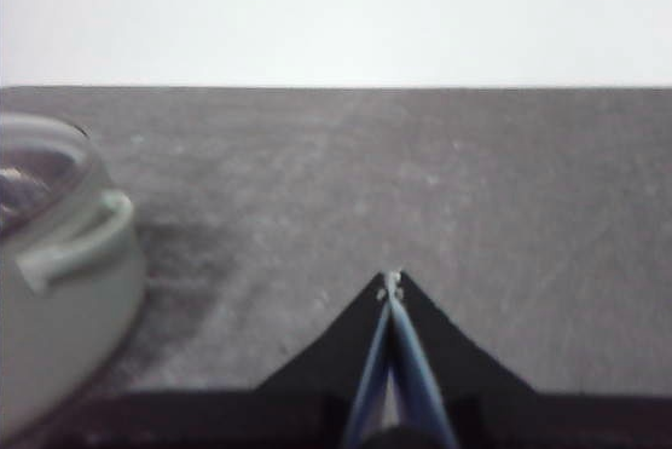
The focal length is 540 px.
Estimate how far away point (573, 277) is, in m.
0.419
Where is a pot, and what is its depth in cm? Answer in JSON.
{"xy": [56, 292], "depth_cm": 30.5}
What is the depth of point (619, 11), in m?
0.705
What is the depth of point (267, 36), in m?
0.828
